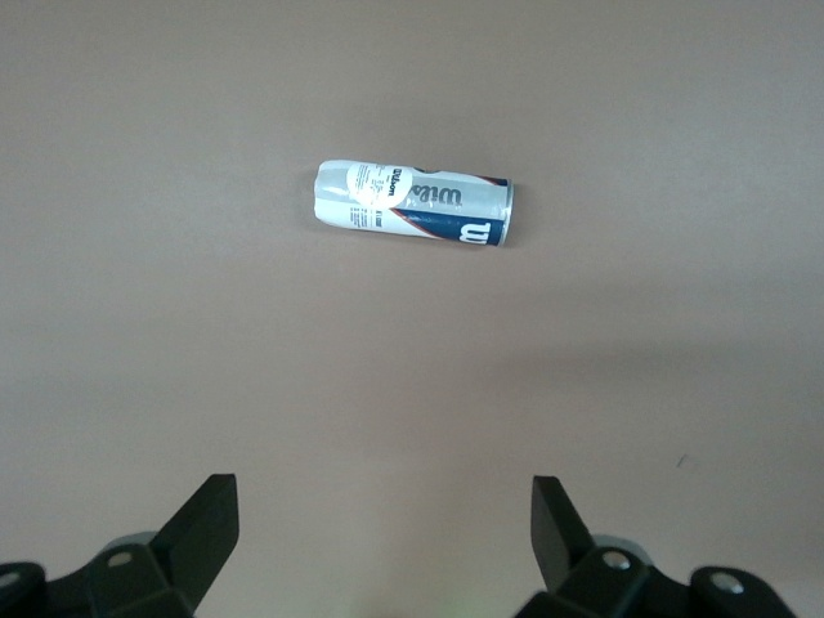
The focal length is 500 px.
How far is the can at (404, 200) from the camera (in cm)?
53.6
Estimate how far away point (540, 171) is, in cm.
58.8
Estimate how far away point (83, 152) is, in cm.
60.2
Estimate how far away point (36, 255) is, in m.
0.623
